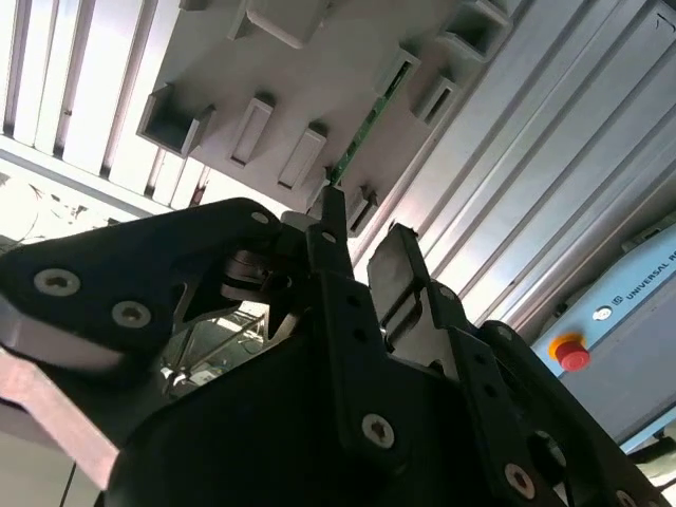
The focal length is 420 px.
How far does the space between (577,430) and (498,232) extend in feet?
1.06

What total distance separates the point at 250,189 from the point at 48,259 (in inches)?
12.08

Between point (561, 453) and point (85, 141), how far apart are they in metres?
0.39

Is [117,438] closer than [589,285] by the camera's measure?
Yes

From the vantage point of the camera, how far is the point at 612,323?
0.41 m

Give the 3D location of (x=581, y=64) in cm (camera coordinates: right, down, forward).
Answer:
(18.9, -14.3, 31.9)

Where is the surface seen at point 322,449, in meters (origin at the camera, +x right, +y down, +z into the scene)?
(-0.002, 0.032, 0.066)

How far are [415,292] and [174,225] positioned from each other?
2.84 inches

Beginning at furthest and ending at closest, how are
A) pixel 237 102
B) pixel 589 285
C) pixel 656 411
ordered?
pixel 656 411 → pixel 589 285 → pixel 237 102

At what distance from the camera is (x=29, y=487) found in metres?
1.33

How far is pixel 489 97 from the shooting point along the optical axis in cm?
33.2

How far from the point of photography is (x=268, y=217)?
0.12 metres

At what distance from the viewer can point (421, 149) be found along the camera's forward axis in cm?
35.4

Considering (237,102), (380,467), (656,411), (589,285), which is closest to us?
(380,467)

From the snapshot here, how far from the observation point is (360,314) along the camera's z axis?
0.297 feet

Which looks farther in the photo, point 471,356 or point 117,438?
point 471,356

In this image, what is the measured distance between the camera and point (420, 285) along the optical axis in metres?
0.13

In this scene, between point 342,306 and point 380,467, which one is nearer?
point 380,467

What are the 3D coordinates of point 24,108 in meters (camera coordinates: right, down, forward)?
(-0.253, -0.115, 0.336)

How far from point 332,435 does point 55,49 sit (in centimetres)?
37.3

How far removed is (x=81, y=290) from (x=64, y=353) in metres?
0.01

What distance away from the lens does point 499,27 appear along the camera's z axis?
0.893 ft

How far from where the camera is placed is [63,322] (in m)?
0.06
